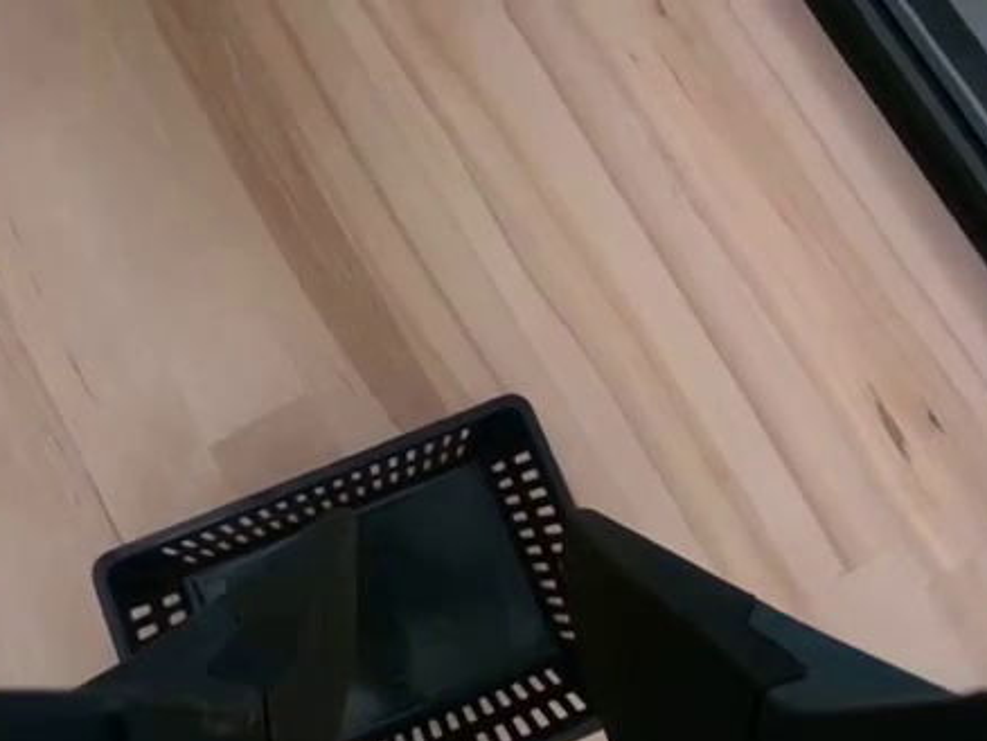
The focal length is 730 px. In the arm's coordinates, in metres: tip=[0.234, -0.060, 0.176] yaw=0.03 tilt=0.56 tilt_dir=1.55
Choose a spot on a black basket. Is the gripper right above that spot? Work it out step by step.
Black basket: at (458, 496)
Spot straight below the gripper: (411, 547)
Gap right in the picture ≈ 0.020 m
Gap up in the picture ≈ 0.020 m
Picture right, in the arm's axes = (cos(yaw), sin(yaw)) = (cos(0.03), sin(0.03)) = (1.000, 0.030)
Picture up, in the arm's axes = (-sin(yaw), cos(yaw)) = (-0.030, 1.000)
Move = gap right × picture right + gap up × picture up = 0.020 × (1.000, 0.030) + 0.020 × (-0.030, 1.000) = (0.019, 0.021) m
Goal = tip + move = (0.234, -0.060) + (0.019, 0.021) = (0.253, -0.039) m
Length of the move = √(0.019² + 0.021²) = 0.028 m
Lined up (within 0.02 m)? 0.028 ≥ 0.02, so no
